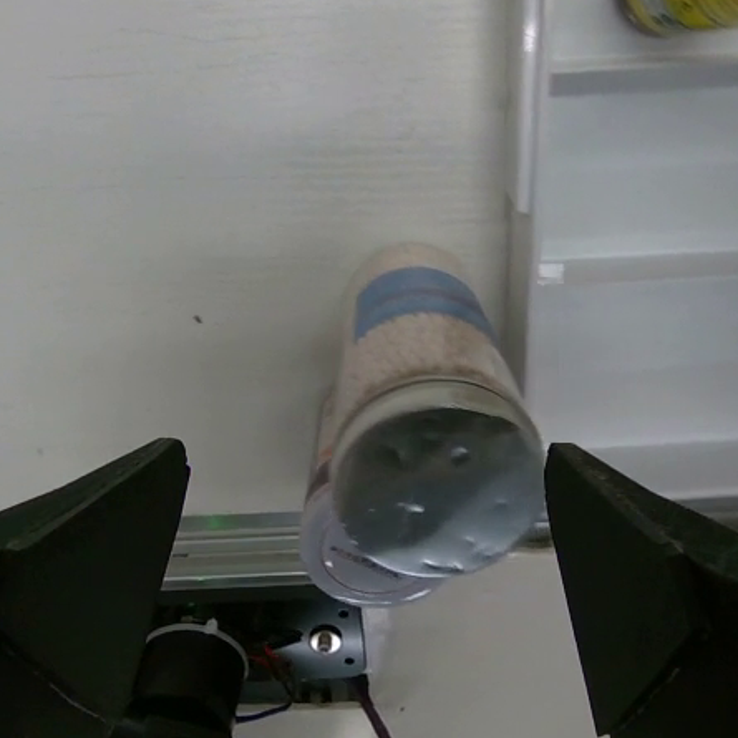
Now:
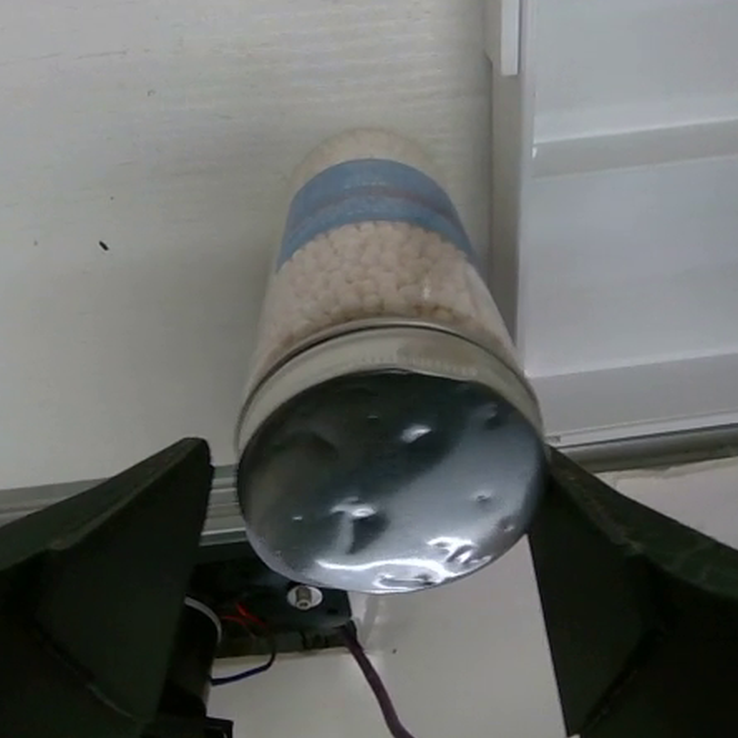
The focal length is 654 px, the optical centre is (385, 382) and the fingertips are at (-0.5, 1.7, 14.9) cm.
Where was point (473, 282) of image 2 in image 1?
[497, 359]
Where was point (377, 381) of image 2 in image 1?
[436, 413]
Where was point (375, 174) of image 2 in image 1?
[424, 279]
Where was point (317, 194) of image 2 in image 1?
[382, 291]
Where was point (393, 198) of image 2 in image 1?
[439, 296]
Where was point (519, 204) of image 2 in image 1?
[529, 309]
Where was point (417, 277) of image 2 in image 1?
[459, 351]
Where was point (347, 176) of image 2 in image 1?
[403, 279]
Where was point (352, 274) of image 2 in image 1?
[414, 347]
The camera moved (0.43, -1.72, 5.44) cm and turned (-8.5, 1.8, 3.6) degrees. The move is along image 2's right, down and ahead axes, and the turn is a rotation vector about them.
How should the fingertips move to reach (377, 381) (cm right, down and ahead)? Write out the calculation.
Same point in image 1: (436, 413)
Lens distortion: small
With the camera's turn undone = (436, 413) rotated by (8.5, -1.8, -3.6) degrees = (414, 313)
Parallax in y = 313 − 381 = -68 px
Pixels from centre = 313 − 382 = -69 px
Depth = (focal length × move down − pixels from centre × move ahead) / parallax = (654 × (-1.72) − (-69) × 5.44) / (-68) = (-1124.88 − (-375.36)) / (-68) = -749.52 / (-68) = 11.0 cm
Right of the camera = (x − centre x) × depth / focal length = (377 − 385) × 11.0 / 654 = -0.1 cm
Down from the camera = (y − centre y) × depth / focal length = (381 − 382) × 11.0 / 654 = 0.0 cm
From the fingertips = (right, down, depth) − fingertips = (-0.1, 0.0, 11.0) − (-0.5, 1.7, 14.9) = (0.4, -1.7, -3.9) cm
Between the fingers? no
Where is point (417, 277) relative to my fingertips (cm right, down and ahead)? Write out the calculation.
Same point in image 1: (459, 351)
Lens distortion: small
With the camera's turn undone = (459, 351) rotated by (8.5, -1.8, -3.6) degrees = (434, 249)
Parallax in y = 249 − 277 = -28 px
Pixels from centre = 249 − 382 = -133 px
Depth = (focal length × move down − pixels from centre × move ahead) / parallax = (654 × (-1.72) − (-133) × 5.44) / (-28) = (-1124.88 − (-723.52)) / (-28) = -401.36 / (-28) = 14.3 cm
Right of the camera = (x − centre x) × depth / focal length = (417 − 385) × 14.3 / 654 = 0.7 cm
Down from the camera = (y − centre y) × depth / focal length = (277 − 382) × 14.3 / 654 = -2.3 cm
From the fingertips = (right, down, depth) − fingertips = (0.7, -2.3, 14.3) − (-0.5, 1.7, 14.9) = (1.2, -4.0, -0.6) cm
Between the fingers? no
